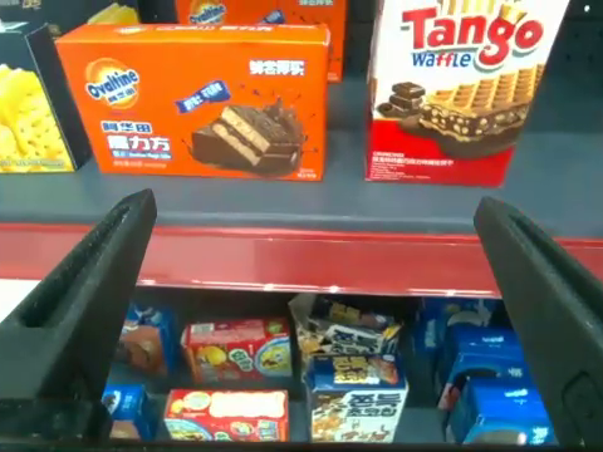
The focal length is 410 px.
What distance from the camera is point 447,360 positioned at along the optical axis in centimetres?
58.8

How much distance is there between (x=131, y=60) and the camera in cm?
26.2

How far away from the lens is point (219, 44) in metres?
0.25

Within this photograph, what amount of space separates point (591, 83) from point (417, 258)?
0.36 metres

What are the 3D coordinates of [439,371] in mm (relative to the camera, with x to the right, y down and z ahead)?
(205, 217, 623)

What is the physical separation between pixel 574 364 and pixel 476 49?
21.5 centimetres

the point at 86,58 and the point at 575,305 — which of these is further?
the point at 86,58

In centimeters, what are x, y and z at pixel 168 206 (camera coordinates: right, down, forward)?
(-9.3, -1.4, 28.8)

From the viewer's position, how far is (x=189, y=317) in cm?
63.0

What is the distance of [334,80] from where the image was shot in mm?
467

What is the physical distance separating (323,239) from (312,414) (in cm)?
31.3

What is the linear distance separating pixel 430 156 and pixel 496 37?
0.08 metres

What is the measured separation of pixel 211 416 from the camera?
509 millimetres

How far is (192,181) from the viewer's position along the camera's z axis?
311 mm

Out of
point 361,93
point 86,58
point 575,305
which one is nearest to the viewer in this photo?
point 575,305

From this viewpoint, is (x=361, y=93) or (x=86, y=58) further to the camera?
(x=361, y=93)

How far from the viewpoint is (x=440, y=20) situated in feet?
0.78

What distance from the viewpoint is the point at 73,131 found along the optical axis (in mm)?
314

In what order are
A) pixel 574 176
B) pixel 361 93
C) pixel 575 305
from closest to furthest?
pixel 575 305 → pixel 574 176 → pixel 361 93

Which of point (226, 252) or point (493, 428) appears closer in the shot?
point (226, 252)

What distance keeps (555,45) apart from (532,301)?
50.1cm

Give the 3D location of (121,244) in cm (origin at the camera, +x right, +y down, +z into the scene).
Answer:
(-4.3, 0.4, 9.7)

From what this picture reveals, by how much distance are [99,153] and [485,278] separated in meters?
0.29
